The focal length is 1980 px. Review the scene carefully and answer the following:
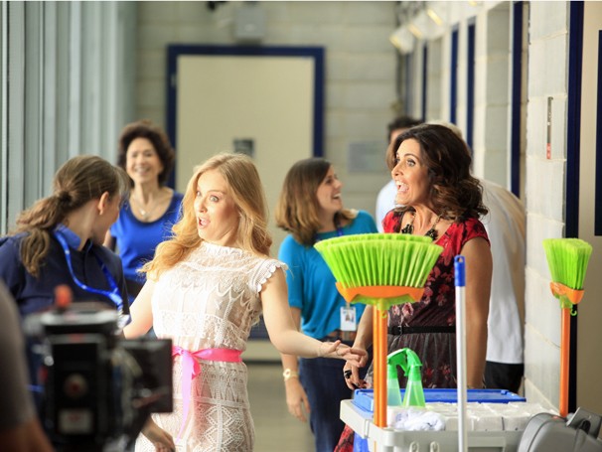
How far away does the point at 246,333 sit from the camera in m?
5.51

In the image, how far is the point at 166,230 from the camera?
8.95 m

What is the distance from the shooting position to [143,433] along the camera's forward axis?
5023mm

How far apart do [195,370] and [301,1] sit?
462 inches

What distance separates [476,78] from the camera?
1182 centimetres

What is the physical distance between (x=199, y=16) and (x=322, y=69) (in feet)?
3.77

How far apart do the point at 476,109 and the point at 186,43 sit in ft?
18.5

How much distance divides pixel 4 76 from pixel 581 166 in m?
2.49

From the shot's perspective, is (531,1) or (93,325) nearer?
(93,325)

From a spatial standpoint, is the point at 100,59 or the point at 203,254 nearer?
the point at 203,254

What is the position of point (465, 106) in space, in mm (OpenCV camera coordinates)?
(1041, -755, 12557)

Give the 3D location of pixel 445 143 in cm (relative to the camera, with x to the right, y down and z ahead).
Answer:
(43, -24, 584)

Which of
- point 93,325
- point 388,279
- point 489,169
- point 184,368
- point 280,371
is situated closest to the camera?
point 93,325

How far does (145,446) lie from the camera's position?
5.39 m

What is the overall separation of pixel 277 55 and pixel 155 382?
541 inches

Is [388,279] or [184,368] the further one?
[184,368]

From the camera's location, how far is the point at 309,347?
5.26 meters

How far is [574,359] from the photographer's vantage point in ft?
22.5

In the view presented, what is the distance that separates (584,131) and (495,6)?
4174 mm

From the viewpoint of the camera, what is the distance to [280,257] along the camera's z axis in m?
7.81

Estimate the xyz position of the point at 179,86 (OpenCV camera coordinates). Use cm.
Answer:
(-104, -119, 1697)

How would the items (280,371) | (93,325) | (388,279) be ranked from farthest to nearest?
1. (280,371)
2. (388,279)
3. (93,325)

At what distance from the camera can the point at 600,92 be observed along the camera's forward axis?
6.80 metres
